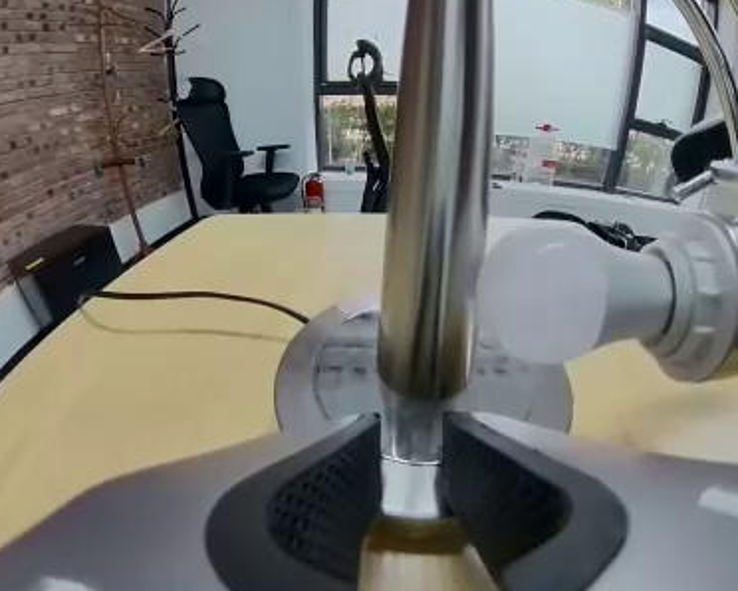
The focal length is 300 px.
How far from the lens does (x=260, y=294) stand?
26.1 cm

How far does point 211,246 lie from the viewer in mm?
357

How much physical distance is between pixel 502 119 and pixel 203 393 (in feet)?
8.389

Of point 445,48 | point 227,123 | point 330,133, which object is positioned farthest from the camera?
point 330,133

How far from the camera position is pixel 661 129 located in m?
1.683

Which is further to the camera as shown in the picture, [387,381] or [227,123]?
[227,123]

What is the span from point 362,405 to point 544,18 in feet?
9.260

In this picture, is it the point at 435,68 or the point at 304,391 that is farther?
the point at 304,391

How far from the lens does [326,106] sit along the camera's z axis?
6.991 ft

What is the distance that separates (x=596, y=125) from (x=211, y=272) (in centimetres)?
290.8

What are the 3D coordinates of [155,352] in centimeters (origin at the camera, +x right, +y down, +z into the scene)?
(-15.6, 4.3, 19.8)

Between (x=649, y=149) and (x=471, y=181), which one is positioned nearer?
(x=471, y=181)

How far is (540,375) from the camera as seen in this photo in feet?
0.411

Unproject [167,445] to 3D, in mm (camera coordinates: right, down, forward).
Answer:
(-107, 80, 139)

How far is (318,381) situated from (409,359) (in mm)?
48

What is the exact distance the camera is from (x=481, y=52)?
65 millimetres

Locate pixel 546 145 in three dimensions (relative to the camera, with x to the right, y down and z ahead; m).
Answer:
(1.337, -1.144, 1.853)

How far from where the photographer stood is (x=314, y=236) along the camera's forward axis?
37.5 centimetres

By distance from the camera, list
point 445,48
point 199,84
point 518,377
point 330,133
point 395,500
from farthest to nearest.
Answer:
point 330,133
point 199,84
point 518,377
point 395,500
point 445,48

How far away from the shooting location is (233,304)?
0.810ft

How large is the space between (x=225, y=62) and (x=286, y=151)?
81.4 centimetres

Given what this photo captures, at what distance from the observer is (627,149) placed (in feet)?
6.128

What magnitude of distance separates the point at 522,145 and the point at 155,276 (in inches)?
101.26
